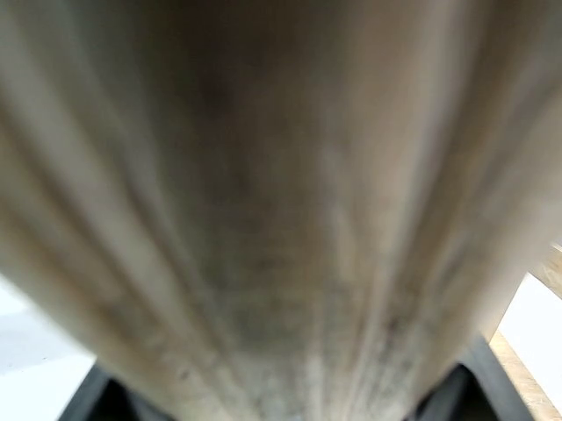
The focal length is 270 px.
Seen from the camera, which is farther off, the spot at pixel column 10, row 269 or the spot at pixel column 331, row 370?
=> spot at pixel column 331, row 370
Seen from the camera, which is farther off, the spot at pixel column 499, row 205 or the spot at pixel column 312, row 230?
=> spot at pixel column 499, row 205
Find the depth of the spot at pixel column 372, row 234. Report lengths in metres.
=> 0.068
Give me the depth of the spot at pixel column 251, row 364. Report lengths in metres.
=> 0.077
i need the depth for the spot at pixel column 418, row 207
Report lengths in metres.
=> 0.069
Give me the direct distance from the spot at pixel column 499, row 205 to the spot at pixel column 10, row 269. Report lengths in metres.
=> 0.109
